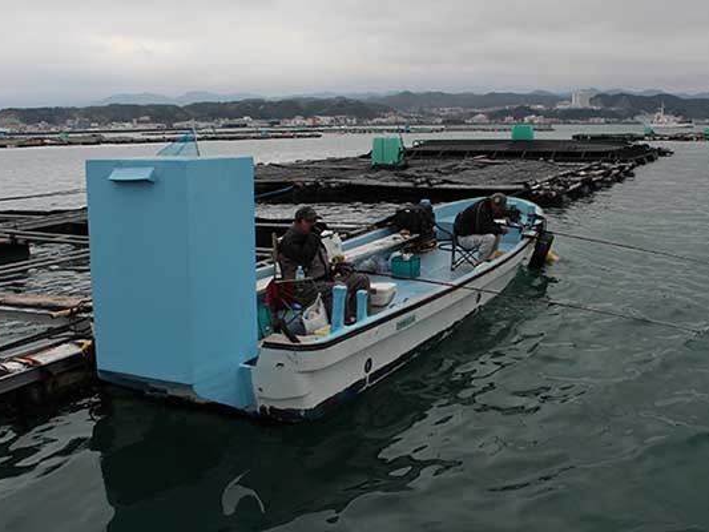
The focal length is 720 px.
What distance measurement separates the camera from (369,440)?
293 inches

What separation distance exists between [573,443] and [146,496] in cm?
423

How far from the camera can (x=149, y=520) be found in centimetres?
599

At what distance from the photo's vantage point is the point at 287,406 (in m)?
7.20

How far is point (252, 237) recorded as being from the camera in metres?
6.89

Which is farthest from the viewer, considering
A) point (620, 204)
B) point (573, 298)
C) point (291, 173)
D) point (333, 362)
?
point (291, 173)

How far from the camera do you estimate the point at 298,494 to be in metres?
6.44

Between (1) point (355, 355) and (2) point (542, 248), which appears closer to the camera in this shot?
(1) point (355, 355)

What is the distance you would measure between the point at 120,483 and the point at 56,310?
3.75m

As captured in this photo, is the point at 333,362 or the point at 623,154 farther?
the point at 623,154

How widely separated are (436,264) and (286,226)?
6.29 metres

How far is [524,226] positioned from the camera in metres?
14.3

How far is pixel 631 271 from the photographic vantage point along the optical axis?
15.3 m

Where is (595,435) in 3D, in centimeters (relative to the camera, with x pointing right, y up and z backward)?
(254, -179, -755)

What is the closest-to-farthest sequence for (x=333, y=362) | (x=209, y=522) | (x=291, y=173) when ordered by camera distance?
(x=209, y=522) < (x=333, y=362) < (x=291, y=173)

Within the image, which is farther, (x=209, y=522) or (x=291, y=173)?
(x=291, y=173)

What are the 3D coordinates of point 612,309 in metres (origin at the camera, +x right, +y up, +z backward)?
(4.48, -0.75, -12.39)

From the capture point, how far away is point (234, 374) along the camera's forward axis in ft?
22.7

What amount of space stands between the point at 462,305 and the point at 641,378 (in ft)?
8.85

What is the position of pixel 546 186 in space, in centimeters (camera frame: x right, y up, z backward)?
(770, 318, -2875)

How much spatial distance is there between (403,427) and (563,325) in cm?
481

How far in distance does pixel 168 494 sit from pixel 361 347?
250cm

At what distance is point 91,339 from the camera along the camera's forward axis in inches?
337
